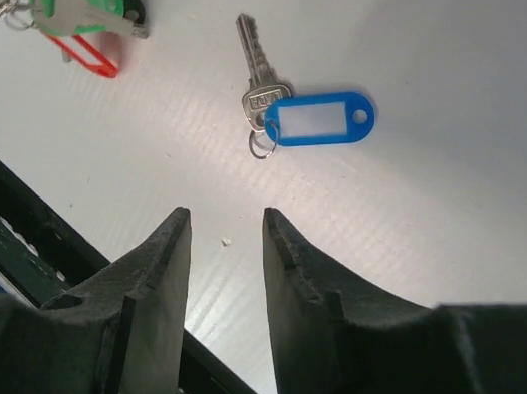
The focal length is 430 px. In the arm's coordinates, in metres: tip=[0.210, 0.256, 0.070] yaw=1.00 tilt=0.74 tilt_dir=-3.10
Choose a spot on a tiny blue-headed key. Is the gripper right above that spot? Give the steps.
Tiny blue-headed key: pixel (313, 119)
Spot straight below the gripper: (288, 164)
Offset right in the picture ≈ 0.011 m
Offset up in the picture ≈ 0.022 m
Picture right, in the arm's axes = (cos(yaw), sin(yaw)) = (cos(1.00), sin(1.00)) = (0.540, 0.841)
Picture up, in the arm's axes = (-sin(yaw), cos(yaw)) = (-0.841, 0.540)
Move = offset right × picture right + offset up × picture up = 0.011 × (0.540, 0.841) + 0.022 × (-0.841, 0.540) = (-0.013, 0.021) m
Goal = tip + move = (0.210, 0.256) + (-0.013, 0.021) = (0.197, 0.277) m
Distance to move = √((-0.013)² + 0.021²) = 0.025 m
Lined up (within 0.02 m)? 0.025 ≥ 0.02, so no
